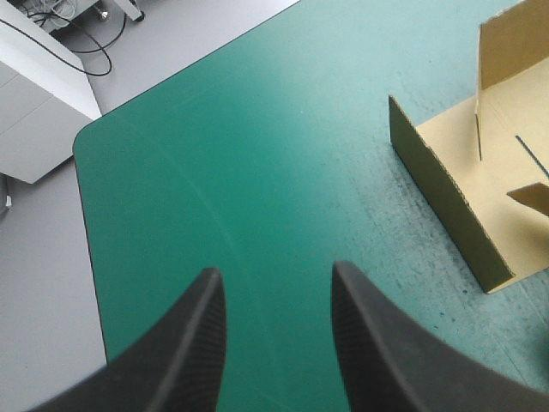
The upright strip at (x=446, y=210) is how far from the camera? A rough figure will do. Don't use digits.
forty centimetres
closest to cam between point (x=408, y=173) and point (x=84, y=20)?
point (x=408, y=173)
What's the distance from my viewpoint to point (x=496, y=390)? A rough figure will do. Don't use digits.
six centimetres
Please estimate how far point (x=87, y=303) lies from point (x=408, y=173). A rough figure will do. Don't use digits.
one hundred thirty-seven centimetres
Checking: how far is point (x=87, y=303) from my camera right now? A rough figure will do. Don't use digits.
one hundred forty-nine centimetres
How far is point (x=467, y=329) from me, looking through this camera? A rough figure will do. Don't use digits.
thirty-nine centimetres
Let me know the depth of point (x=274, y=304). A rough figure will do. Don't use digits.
forty-six centimetres
